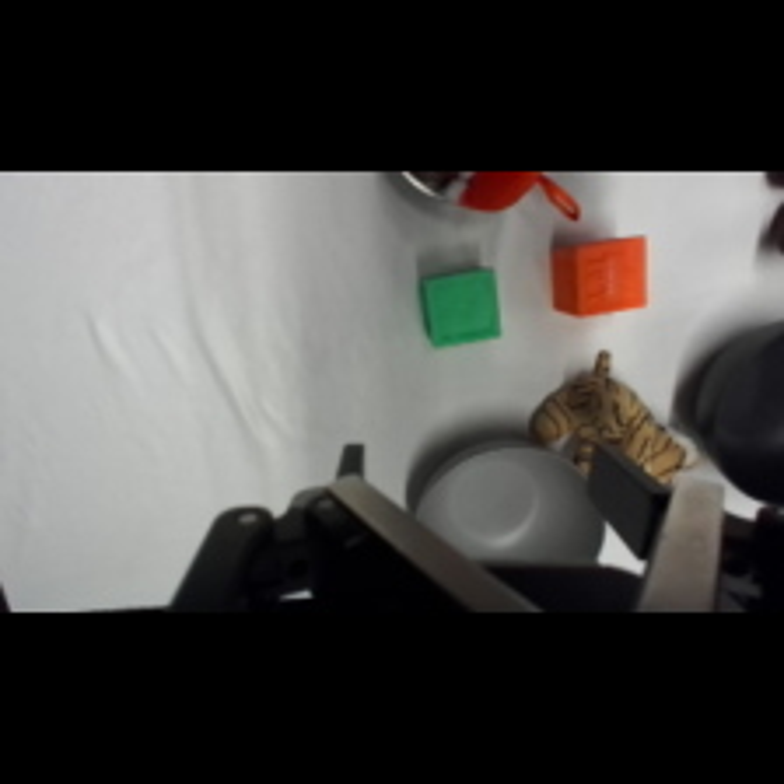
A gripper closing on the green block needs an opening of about 2.3 in.
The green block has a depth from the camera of 13.2 in.
